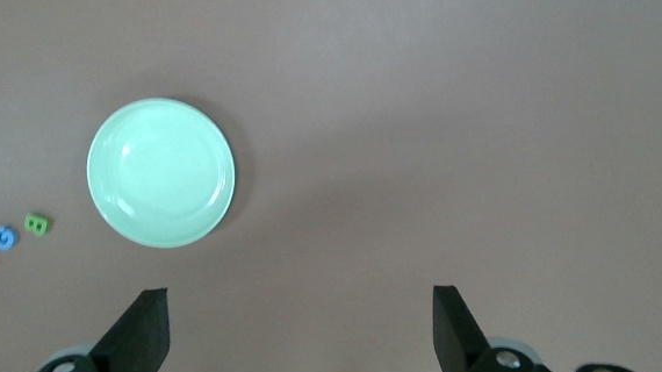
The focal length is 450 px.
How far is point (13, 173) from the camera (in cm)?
62.5
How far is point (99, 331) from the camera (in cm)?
64.8
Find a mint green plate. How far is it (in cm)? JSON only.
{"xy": [160, 164], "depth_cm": 61.4}
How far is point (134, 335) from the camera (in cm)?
12.3
